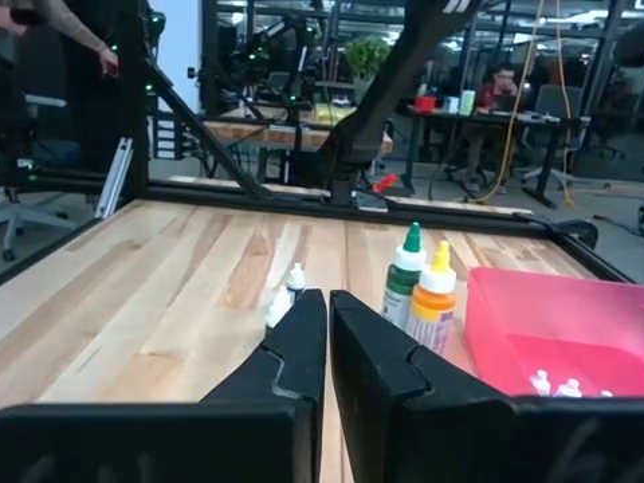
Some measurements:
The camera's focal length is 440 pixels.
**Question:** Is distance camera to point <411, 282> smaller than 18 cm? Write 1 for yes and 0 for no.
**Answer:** 0

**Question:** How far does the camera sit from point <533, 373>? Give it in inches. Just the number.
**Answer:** 15.8

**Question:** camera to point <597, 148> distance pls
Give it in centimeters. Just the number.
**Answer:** 456.5

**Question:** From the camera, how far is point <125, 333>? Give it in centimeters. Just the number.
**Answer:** 39.0

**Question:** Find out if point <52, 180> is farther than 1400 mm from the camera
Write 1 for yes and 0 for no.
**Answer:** 0

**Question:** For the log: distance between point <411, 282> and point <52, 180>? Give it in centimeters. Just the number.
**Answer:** 72.2

